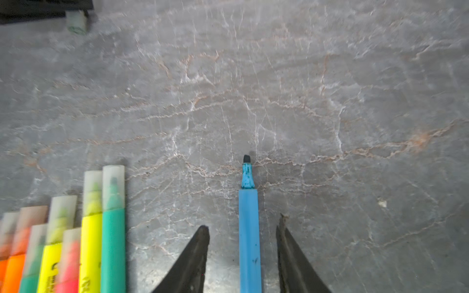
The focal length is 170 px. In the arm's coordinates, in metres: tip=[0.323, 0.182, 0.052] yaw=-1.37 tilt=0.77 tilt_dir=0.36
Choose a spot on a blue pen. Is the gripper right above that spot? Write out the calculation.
Blue pen: pixel (250, 245)
Going straight down, the gripper lands at: (244, 226)
Error right in the image ≈ 0.004 m
Error up in the image ≈ -0.011 m
Image right, in the arm's axes = (cos(yaw), sin(yaw)) = (cos(-1.37), sin(-1.37)) = (0.199, -0.980)
Image up, in the arm's axes = (-sin(yaw), cos(yaw)) = (0.980, 0.199)
Move = error right × image right + error up × image up = 0.004 × (0.199, -0.980) + (-0.011) × (0.980, 0.199) = (-0.010, -0.006) m
Goal = tip + move = (0.323, 0.182) + (-0.010, -0.006) = (0.313, 0.176) m
Length of the move = √((-0.010)² + (-0.006)²) = 0.012 m
Lined up (within 0.02 m)? 0.012 < 0.02, so yes
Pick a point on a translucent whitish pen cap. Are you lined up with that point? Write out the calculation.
Translucent whitish pen cap: pixel (113, 171)
Going straight down, the gripper lands at: (244, 226)
Error right in the image ≈ -0.115 m
Error up in the image ≈ 0.040 m
Image right, in the arm's axes = (cos(yaw), sin(yaw)) = (cos(-1.37), sin(-1.37)) = (0.199, -0.980)
Image up, in the arm's axes = (-sin(yaw), cos(yaw)) = (0.980, 0.199)
Move = error right × image right + error up × image up = -0.115 × (0.199, -0.980) + 0.040 × (0.980, 0.199) = (0.016, 0.121) m
Goal = tip + move = (0.323, 0.182) + (0.016, 0.121) = (0.339, 0.303) m
Length of the move = √(0.016² + 0.121²) = 0.122 m
Lined up (within 0.02 m)? 0.122 ≥ 0.02, so no
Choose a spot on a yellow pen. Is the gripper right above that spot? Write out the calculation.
Yellow pen: pixel (91, 222)
Going straight down, the gripper lands at: (244, 226)
Error right in the image ≈ -0.125 m
Error up in the image ≈ 0.001 m
Image right, in the arm's axes = (cos(yaw), sin(yaw)) = (cos(-1.37), sin(-1.37)) = (0.199, -0.980)
Image up, in the arm's axes = (-sin(yaw), cos(yaw)) = (0.980, 0.199)
Move = error right × image right + error up × image up = -0.125 × (0.199, -0.980) + 0.001 × (0.980, 0.199) = (-0.024, 0.123) m
Goal = tip + move = (0.323, 0.182) + (-0.024, 0.123) = (0.299, 0.305) m
Length of the move = √((-0.024)² + 0.123²) = 0.125 m
Lined up (within 0.02 m)? 0.125 ≥ 0.02, so no
